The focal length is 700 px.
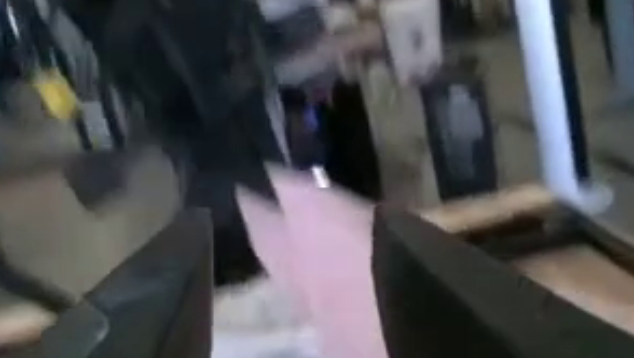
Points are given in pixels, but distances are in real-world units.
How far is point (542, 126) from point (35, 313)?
228.6 cm

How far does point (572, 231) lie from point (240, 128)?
50.4 cm

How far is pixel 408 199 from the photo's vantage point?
10.413 feet

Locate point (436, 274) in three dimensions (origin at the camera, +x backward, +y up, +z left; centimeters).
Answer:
(-8.4, -1.1, -1.3)

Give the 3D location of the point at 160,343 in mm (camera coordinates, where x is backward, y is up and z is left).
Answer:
(-64, -15, 15)

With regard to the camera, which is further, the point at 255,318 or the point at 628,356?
the point at 255,318

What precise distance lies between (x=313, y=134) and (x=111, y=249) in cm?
104.2

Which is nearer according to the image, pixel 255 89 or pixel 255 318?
pixel 255 89

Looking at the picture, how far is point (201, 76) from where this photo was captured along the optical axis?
371mm

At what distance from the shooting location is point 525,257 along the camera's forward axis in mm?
769

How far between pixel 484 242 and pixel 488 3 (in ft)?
14.217

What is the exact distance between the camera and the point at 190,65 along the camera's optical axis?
36.6cm

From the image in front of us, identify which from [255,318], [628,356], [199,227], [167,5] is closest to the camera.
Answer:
[628,356]

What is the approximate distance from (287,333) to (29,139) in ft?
13.589

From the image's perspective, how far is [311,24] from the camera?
0.420 meters

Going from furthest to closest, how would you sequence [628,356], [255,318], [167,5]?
[255,318] → [167,5] → [628,356]

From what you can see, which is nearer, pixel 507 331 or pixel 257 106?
pixel 507 331

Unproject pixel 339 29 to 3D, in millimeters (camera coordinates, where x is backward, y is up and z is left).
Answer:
(-2345, 506, -70)

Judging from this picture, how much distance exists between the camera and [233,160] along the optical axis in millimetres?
391

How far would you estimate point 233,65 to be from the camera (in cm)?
38.2

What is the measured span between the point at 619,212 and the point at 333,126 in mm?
1095

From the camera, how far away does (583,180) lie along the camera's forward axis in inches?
109.97

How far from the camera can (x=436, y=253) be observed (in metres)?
0.089
